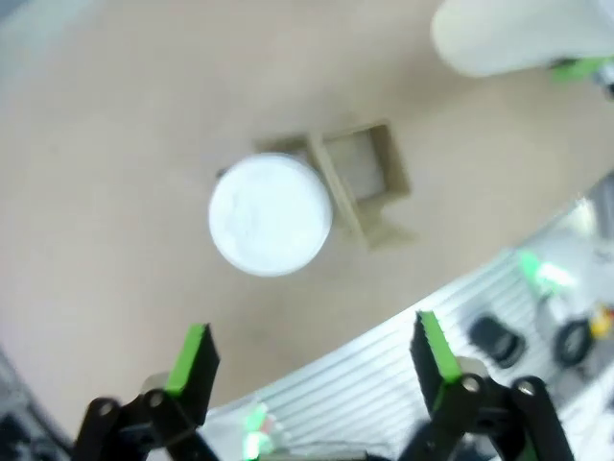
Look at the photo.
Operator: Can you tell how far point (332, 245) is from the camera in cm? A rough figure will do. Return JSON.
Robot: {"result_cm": 44}
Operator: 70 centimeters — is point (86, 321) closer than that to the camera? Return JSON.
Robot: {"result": true}
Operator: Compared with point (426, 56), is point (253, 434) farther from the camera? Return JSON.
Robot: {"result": true}
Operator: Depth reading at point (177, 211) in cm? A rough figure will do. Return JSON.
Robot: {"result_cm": 42}
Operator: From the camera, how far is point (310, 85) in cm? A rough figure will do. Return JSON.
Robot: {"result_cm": 41}
